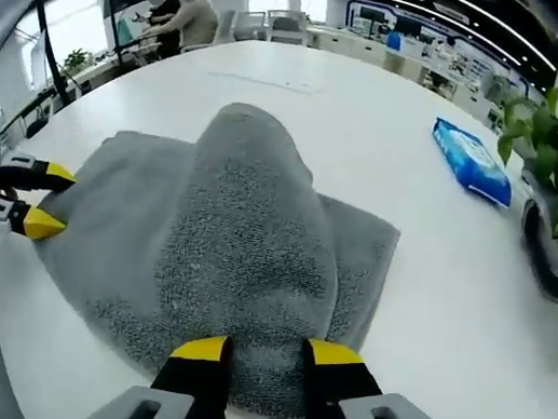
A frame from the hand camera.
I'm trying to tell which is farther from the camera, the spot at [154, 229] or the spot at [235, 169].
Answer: The spot at [154, 229]
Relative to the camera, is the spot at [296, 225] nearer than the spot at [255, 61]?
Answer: Yes
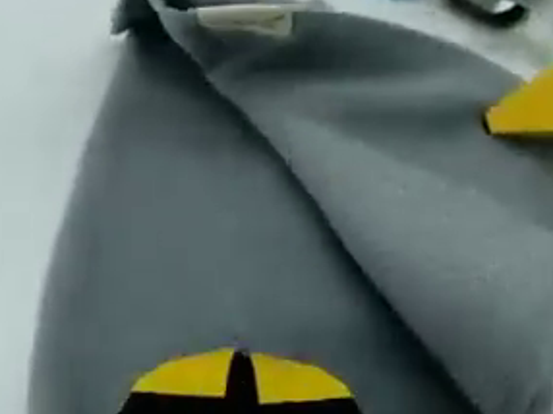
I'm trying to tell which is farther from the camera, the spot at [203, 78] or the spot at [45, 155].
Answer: The spot at [203, 78]
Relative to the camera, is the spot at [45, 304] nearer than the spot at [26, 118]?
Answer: Yes
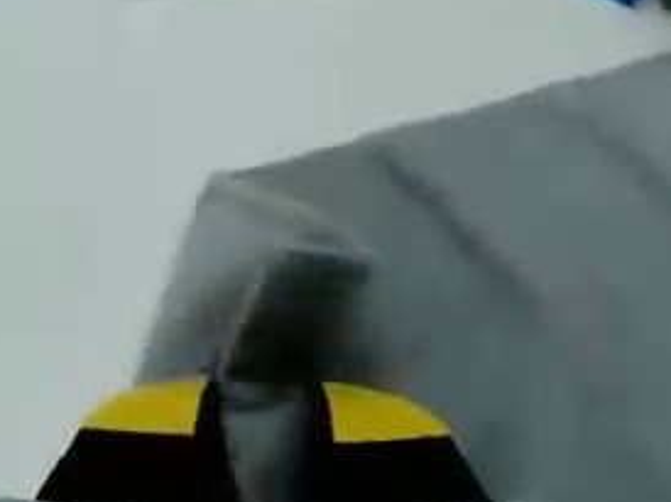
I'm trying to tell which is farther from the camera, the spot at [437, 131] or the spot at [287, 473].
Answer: The spot at [437, 131]
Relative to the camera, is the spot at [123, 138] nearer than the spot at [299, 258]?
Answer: No
